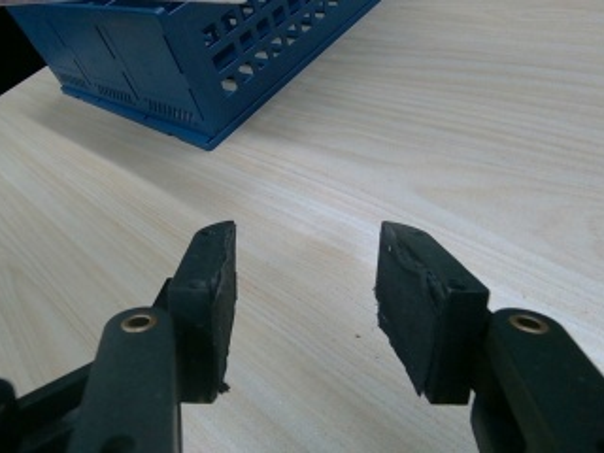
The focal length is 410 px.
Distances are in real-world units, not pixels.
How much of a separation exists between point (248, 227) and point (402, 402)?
120 millimetres

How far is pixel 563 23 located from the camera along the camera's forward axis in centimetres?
29.0

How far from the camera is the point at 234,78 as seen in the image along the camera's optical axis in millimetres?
294

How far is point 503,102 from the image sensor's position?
0.825 feet

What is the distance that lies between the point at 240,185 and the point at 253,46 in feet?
0.356

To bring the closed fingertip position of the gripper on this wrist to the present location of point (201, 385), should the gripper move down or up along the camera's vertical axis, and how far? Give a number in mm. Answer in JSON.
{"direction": "down", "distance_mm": 23}

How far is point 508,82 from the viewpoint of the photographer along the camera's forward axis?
0.262 meters

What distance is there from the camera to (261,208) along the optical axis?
0.783ft

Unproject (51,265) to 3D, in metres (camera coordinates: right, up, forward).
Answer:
(-0.158, -0.024, 0.246)

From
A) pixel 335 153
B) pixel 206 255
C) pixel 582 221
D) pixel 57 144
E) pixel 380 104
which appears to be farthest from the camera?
pixel 57 144

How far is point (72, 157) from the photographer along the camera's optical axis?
322 millimetres

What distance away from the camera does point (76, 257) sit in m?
0.245

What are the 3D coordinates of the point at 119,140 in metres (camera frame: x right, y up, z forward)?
(-0.149, 0.070, 0.323)

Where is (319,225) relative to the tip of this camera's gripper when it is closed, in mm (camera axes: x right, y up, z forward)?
(9, 7, 108)

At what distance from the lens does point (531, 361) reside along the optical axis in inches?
2.39

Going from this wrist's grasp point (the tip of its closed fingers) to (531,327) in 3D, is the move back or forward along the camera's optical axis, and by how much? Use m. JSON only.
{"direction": "back", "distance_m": 0.043}

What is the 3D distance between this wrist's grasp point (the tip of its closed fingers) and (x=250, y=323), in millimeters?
91

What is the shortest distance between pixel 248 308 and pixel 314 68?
212mm

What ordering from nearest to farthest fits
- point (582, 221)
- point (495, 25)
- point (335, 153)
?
point (582, 221), point (335, 153), point (495, 25)

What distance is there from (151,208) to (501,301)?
0.203 metres

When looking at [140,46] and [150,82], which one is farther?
[150,82]

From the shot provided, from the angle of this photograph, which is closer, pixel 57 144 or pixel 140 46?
pixel 140 46

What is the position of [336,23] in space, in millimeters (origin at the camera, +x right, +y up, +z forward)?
(29, 170, 346)

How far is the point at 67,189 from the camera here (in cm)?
29.5

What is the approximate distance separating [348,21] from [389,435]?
1.057 ft

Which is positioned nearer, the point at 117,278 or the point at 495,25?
the point at 117,278
